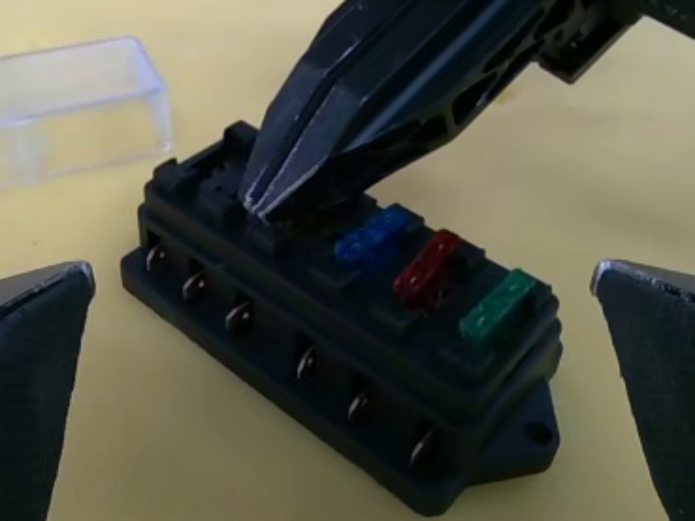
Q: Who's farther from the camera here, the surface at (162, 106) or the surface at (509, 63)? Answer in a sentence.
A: The surface at (162, 106) is the more distant one.
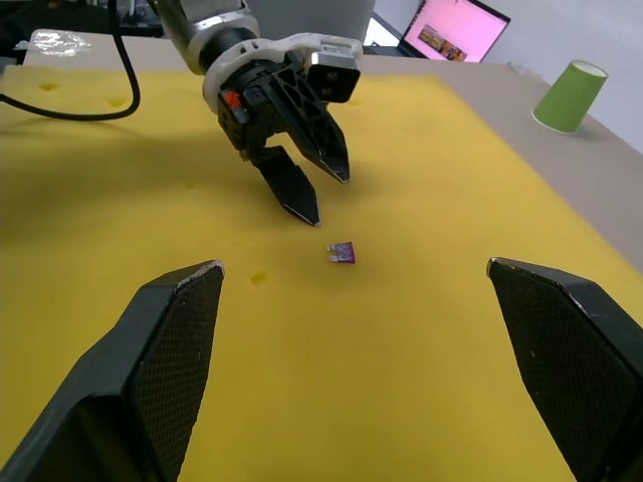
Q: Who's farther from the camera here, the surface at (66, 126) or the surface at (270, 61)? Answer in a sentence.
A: The surface at (66, 126) is the more distant one.
